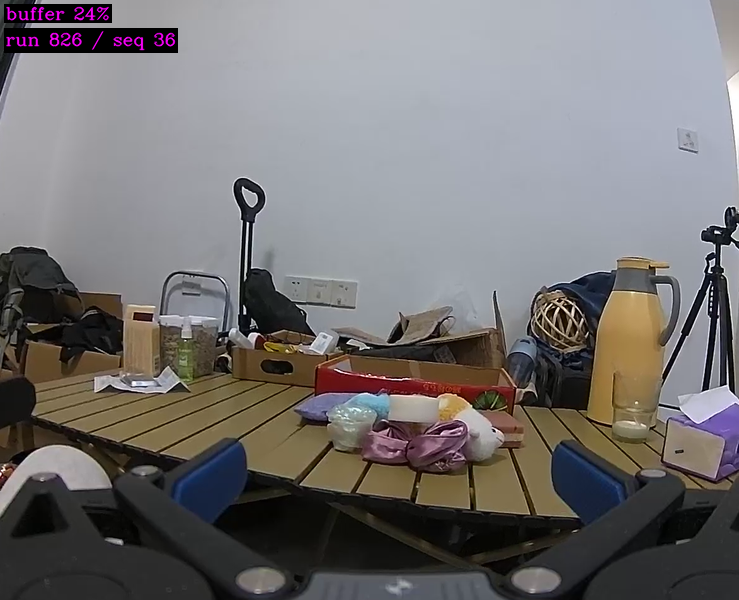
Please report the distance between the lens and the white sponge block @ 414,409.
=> 543mm.
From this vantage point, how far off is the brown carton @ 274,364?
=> About 967mm.
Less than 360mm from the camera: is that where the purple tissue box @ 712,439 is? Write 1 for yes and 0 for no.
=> 0
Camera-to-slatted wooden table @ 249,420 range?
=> The depth is 663mm.
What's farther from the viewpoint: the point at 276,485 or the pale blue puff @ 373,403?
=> The pale blue puff @ 373,403 is the more distant one.
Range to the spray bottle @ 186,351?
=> Its depth is about 905mm.
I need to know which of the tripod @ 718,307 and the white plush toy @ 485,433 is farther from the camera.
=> That's the tripod.
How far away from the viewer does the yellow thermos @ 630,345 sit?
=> Maybe 725mm.
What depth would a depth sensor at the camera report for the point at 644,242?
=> It's about 1390mm away.
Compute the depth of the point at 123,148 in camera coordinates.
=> The point at 123,148 sits about 1751mm away.
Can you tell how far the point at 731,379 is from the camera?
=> It's roughly 1095mm from the lens.
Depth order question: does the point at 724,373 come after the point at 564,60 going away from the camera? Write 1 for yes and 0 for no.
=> 0
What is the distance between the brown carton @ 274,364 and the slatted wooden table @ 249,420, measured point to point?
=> About 307mm, straight-line.
